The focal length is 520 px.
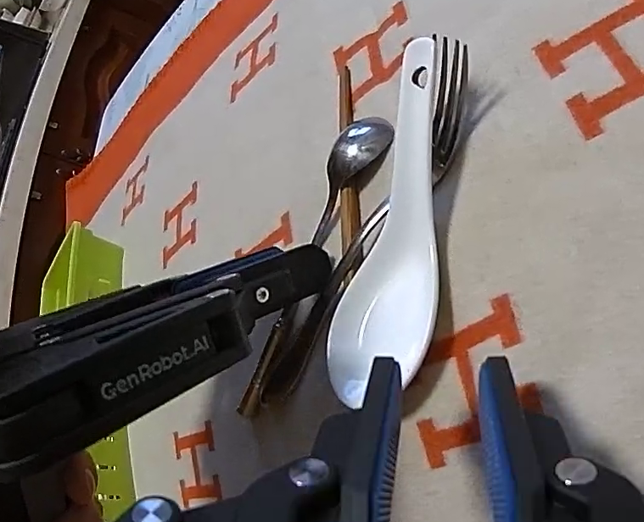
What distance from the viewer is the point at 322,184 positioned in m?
0.23

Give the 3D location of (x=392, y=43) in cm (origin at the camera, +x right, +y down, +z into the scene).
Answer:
(2.8, -9.6, 21.5)

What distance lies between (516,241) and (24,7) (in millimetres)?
1276

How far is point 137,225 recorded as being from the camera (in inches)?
15.62

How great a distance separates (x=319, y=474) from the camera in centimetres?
8.4

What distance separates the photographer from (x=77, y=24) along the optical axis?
807mm

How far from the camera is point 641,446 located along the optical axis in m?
0.11

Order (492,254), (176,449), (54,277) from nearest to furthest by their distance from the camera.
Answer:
(492,254)
(176,449)
(54,277)

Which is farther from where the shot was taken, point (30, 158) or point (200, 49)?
point (30, 158)

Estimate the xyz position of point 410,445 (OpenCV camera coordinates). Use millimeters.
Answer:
(27, 61, 161)

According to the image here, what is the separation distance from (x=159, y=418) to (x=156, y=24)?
36.04 inches

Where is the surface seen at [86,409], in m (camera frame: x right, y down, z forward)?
(-0.056, 0.034, 0.108)

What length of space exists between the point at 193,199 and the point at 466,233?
8.25 inches

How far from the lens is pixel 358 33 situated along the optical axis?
0.775ft

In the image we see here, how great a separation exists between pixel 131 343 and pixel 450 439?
97mm

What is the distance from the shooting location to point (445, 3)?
7.72 inches

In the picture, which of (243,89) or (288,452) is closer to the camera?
(288,452)

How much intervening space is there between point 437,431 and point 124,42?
985 millimetres

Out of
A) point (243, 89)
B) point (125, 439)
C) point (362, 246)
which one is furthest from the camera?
point (125, 439)

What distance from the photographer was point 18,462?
0.10 m

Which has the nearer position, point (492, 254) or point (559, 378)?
point (559, 378)

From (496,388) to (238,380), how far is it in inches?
6.22

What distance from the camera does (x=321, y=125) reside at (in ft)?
0.78
